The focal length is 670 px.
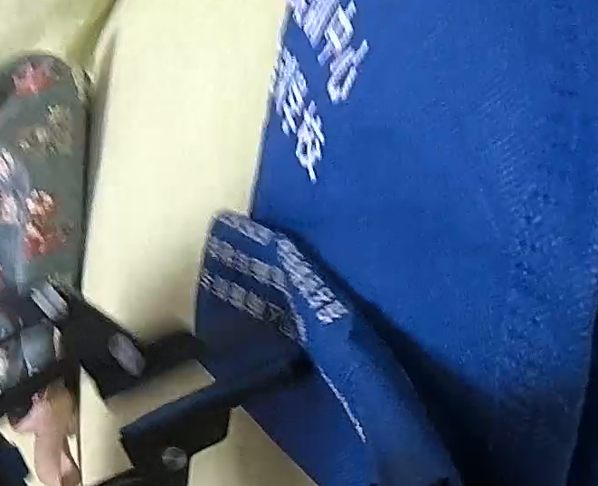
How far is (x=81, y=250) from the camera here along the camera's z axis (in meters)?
0.577

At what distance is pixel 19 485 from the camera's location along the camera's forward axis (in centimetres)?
22.5

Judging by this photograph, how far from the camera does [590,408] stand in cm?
13.4

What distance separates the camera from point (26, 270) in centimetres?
53.7

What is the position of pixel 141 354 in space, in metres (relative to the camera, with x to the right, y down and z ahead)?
(-0.056, 0.037, 0.229)

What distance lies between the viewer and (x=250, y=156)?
0.312 metres

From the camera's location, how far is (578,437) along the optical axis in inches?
5.30

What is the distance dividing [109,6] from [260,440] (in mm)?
516

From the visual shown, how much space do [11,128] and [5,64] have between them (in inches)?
2.44

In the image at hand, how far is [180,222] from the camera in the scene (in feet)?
1.259

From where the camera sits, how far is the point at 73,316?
0.753 feet

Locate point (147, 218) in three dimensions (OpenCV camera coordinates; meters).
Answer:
(-0.100, -0.018, 0.439)

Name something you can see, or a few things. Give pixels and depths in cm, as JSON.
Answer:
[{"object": "floral cloth", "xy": [7, 175], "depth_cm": 52.6}]
